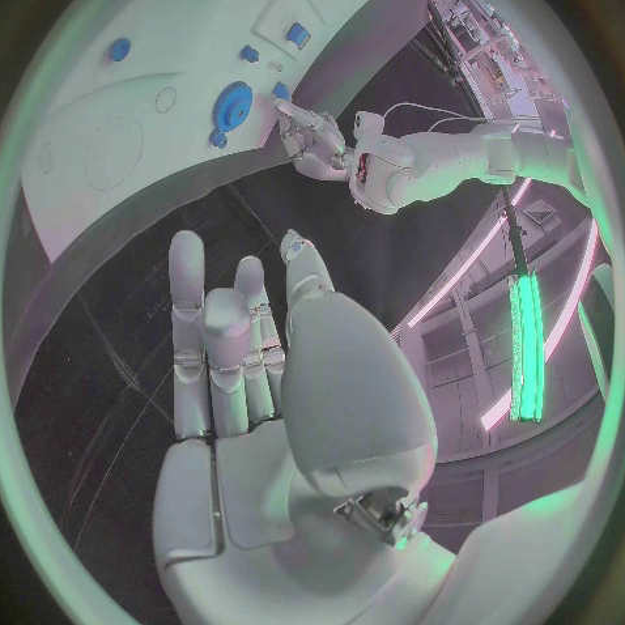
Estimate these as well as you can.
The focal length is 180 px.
Operator: For this photo, is point [413, 256] or point [149, 352] closer to the camera?
Robot: point [149, 352]
Operator: Estimate the distance from the camera to point [328, 250].
Robot: 102.1 cm
Operator: Estimate the camera's range to point [259, 198].
Robot: 82.6 cm
